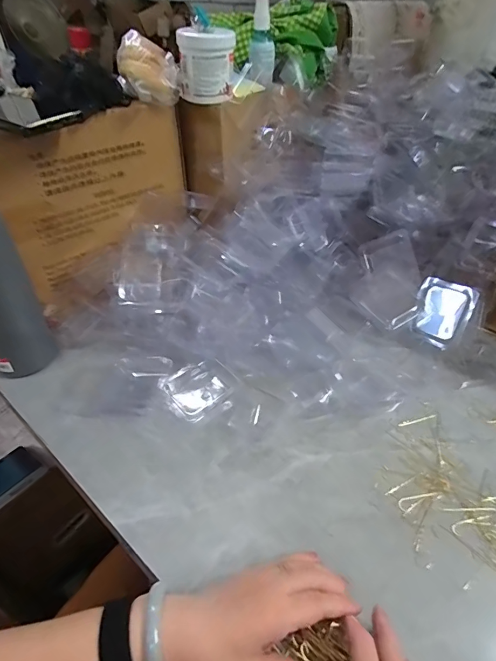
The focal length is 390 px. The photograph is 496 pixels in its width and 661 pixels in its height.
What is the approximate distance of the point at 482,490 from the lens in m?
0.413

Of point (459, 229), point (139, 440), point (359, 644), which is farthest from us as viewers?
point (459, 229)

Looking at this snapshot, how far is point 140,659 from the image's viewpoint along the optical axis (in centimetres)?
27.3

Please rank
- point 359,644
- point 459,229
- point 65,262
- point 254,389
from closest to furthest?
point 359,644
point 254,389
point 65,262
point 459,229

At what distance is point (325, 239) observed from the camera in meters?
0.636

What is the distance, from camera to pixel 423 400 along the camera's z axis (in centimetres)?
50.7

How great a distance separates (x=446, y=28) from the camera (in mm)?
846

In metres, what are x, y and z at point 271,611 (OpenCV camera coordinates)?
(0.018, 0.206, 0.288)

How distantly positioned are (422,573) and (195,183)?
0.594 meters

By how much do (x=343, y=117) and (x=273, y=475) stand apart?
0.534 m

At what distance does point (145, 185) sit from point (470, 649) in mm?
657

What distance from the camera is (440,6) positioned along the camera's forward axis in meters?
0.842

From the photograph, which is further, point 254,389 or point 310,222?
point 310,222

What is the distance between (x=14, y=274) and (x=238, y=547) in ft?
1.272

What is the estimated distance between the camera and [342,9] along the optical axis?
652 mm

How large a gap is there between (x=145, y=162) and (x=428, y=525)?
59.2cm

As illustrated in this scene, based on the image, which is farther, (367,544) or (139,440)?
(139,440)

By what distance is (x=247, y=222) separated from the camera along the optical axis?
22.15 inches

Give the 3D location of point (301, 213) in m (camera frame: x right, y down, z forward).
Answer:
(0.085, -0.186, 0.623)

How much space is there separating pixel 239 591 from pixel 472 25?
1058 millimetres

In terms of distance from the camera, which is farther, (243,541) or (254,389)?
(254,389)

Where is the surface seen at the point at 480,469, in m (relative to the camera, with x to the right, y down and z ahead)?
(0.255, 0.152, 0.432)

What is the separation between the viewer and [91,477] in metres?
0.427
